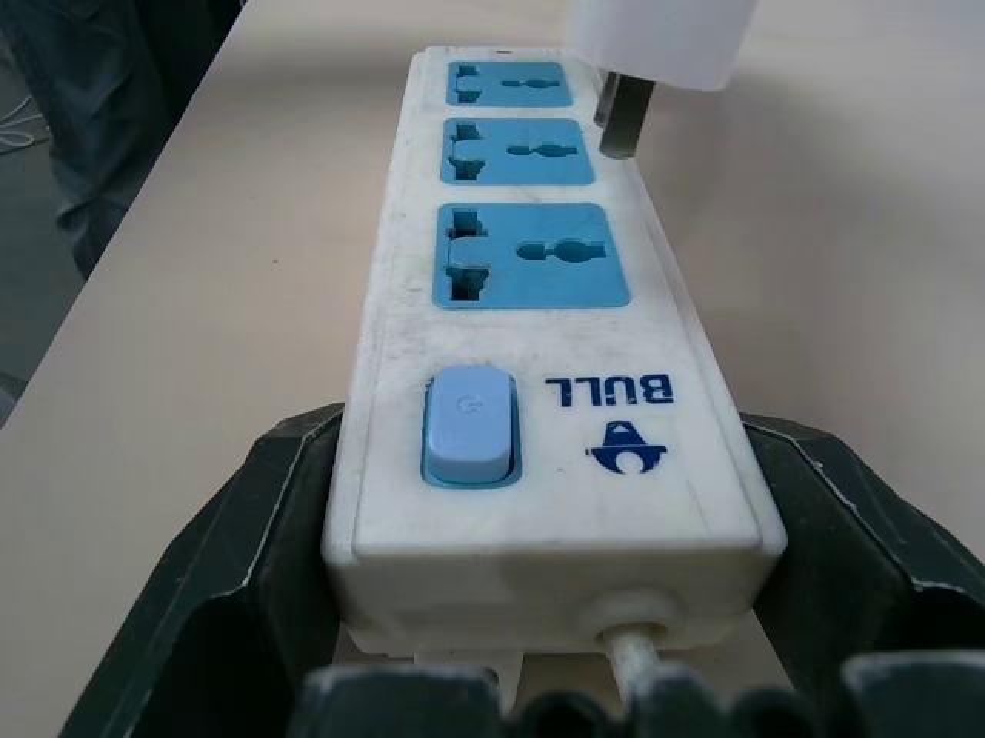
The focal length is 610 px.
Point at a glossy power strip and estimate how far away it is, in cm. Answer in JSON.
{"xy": [530, 309], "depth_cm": 9.3}
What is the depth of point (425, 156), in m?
0.126
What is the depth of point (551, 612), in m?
0.074
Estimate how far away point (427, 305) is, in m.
0.093
